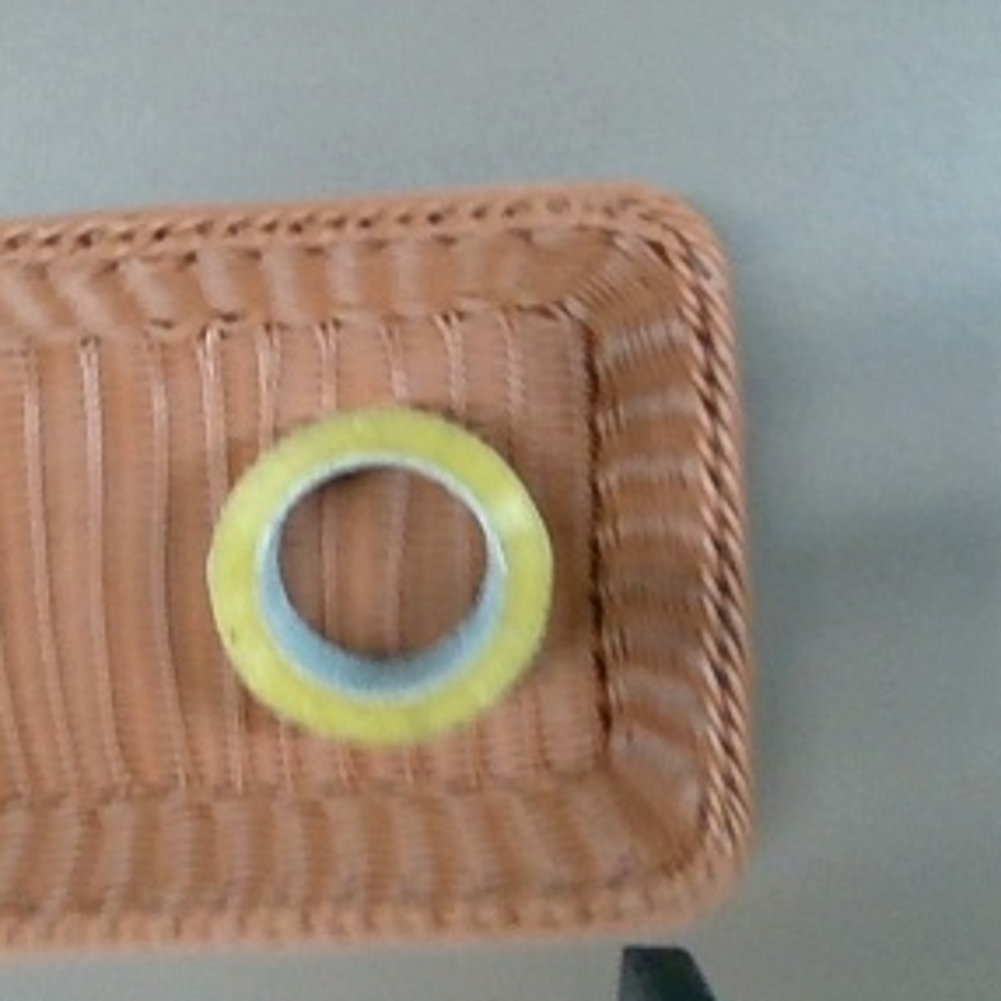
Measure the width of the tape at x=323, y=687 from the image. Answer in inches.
4.4 in
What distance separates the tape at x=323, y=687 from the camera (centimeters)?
45.2 cm
